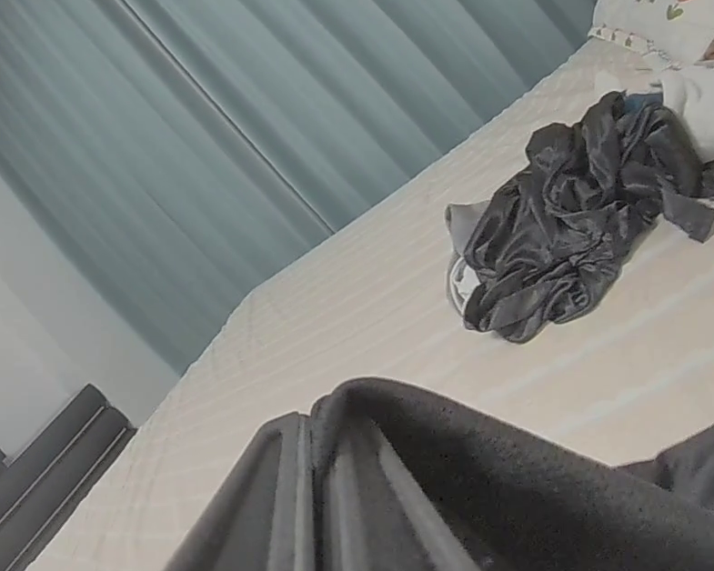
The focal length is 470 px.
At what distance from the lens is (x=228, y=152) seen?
1.956 m

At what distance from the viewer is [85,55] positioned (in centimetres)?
184.1

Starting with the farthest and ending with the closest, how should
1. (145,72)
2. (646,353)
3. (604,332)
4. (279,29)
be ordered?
(145,72) > (279,29) > (604,332) > (646,353)

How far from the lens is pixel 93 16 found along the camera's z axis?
1715 mm

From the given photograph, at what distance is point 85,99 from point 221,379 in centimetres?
169.8

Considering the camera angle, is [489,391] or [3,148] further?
[3,148]

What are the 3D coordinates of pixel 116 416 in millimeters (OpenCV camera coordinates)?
(-1397, 834, 2621)

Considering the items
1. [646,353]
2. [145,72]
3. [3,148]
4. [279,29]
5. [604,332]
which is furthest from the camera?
[3,148]

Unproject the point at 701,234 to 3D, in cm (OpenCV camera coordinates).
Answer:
(33.4, -3.4, 40.6)

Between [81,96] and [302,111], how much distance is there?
122.4cm

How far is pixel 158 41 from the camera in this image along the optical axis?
1.716 metres

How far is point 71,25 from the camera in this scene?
176.6 cm

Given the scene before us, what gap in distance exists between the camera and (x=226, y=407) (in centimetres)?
104.6

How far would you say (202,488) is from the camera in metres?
0.791

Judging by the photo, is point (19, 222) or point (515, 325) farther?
point (19, 222)

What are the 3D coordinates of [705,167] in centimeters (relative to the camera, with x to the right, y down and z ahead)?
(36.8, -10.4, 42.6)

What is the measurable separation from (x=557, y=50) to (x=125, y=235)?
230.3 centimetres

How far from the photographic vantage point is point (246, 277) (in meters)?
2.360

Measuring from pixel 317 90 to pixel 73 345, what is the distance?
2.123 m

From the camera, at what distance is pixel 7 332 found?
2.555 metres

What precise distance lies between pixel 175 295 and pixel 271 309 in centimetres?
138.0

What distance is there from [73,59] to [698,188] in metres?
2.477
